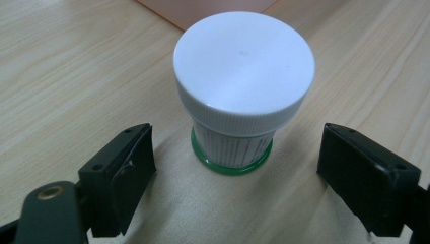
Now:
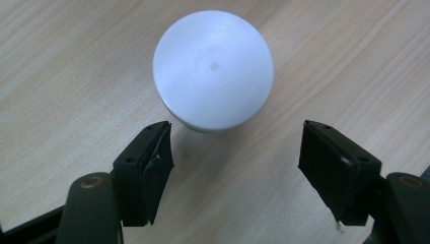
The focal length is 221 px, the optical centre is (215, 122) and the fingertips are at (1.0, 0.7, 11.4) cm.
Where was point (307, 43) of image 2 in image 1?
[332, 79]
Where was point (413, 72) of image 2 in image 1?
out of view
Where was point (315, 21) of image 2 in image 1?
[333, 61]
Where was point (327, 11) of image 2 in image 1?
[342, 52]
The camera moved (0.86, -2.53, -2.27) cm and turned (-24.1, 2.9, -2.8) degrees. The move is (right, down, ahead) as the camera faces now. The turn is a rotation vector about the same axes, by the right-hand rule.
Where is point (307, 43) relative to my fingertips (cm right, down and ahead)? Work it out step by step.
In image 1: (332, 79)
Lens distortion: small
Without the rotation = (332, 79) rotated by (24.1, -2.9, 2.8) degrees = (343, -23)
Shift in y = -23 - 43 = -66 px
Pixels from centre = -23 - 122 = -145 px
Depth = (focal length * move down - pixels from centre * move ahead) / shift = (221 * (-2.53) - (-145) * (-2.27)) / (-66) = (-559.13 - 329.15) / (-66) = -888.28 / (-66) = 13.5 cm
Right of the camera = (x - centre x) * depth / focal length = (307 - 215) * 13.5 / 221 = 5.6 cm
Down from the camera = (y - centre y) * depth / focal length = (43 - 122) * 13.5 / 221 = -4.8 cm
From the fingertips = (right, down, depth) - fingertips = (5.6, -4.8, 13.5) - (1.0, 0.7, 11.4) = (4.6, -5.5, 2.1) cm
Between the fingers? no
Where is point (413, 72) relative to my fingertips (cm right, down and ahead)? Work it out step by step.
In image 1: out of view, so can't triangulate
Depth: about 14.2 cm
Right of the camera: about 12.9 cm
Down from the camera: about -3.2 cm
From the fingertips = (right, down, depth) - fingertips = (12.9, -3.2, 14.2) - (1.0, 0.7, 11.4) = (11.9, -3.9, 2.8) cm
Between the fingers? no
